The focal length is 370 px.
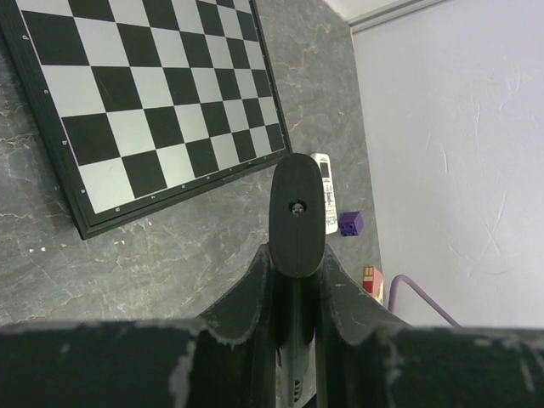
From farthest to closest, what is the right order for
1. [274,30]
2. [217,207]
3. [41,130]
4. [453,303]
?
[453,303]
[274,30]
[217,207]
[41,130]

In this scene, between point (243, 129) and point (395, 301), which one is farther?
point (395, 301)

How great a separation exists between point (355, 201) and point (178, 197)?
0.485 meters

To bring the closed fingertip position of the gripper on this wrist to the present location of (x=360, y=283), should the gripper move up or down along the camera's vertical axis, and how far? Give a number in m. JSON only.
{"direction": "down", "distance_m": 0.142}

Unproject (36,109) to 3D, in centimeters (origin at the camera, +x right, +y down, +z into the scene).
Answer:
(-15.6, -6.3, 25.6)

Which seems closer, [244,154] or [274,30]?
[244,154]

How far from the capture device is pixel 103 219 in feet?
0.933

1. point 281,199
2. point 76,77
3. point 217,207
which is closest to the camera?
point 281,199

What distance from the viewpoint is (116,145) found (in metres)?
0.300

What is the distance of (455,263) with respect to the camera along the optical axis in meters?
0.788

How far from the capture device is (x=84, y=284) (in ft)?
0.949

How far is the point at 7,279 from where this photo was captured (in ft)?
0.820

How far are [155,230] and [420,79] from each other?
0.710 meters

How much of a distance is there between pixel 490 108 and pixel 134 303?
2.505ft

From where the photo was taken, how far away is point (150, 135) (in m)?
0.326

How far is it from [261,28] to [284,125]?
0.130 m

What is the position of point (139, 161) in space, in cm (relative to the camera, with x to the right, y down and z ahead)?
(-11.0, -3.5, 31.6)

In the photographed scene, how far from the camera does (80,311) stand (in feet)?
0.932

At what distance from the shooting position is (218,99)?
0.405m

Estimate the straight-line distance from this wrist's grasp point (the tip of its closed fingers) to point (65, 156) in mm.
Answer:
202

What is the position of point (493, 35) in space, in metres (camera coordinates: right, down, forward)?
(0.459, -0.351, 0.721)

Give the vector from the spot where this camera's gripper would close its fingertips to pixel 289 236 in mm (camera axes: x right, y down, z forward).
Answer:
(-6, -10, -51)

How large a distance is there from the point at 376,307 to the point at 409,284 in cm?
83.6

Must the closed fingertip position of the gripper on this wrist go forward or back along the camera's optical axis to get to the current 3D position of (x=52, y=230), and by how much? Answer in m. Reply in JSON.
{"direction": "forward", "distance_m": 0.126}

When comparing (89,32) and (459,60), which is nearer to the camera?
(89,32)

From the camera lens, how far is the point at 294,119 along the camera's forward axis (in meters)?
0.577

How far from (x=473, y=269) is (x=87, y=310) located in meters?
0.755
